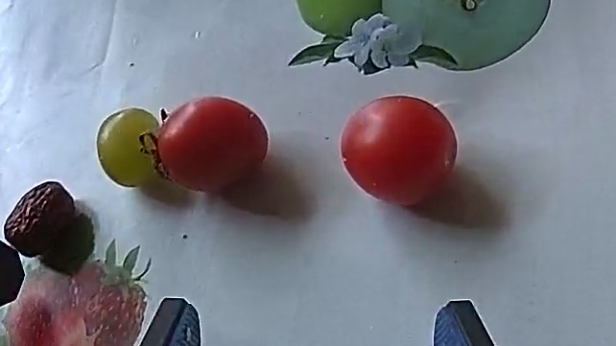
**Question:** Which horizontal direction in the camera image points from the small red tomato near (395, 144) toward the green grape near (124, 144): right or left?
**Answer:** left

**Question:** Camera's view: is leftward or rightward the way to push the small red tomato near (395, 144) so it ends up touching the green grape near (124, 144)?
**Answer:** leftward

